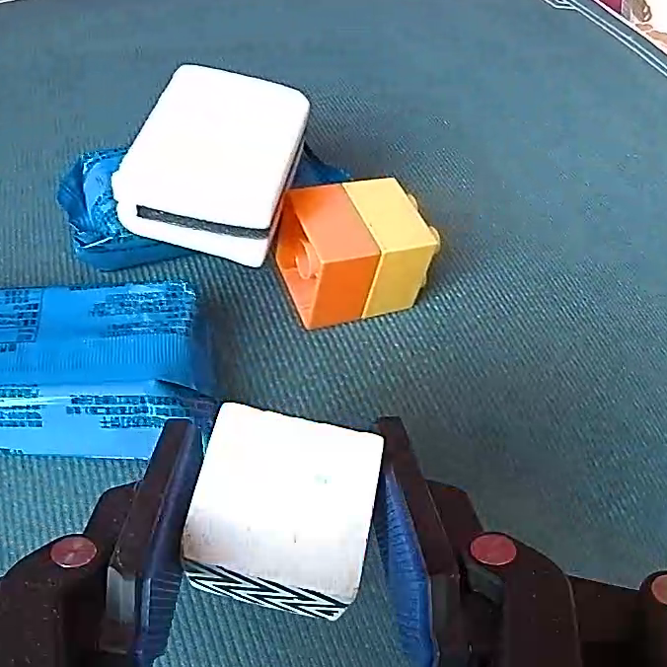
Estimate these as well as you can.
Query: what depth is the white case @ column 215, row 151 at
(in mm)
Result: 168 mm from the camera.
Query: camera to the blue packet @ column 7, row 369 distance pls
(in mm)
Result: 141 mm from the camera.
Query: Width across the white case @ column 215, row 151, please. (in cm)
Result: Around 4.5 cm, I'd say.
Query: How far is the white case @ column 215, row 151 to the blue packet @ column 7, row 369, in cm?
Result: That's roughly 8.2 cm.
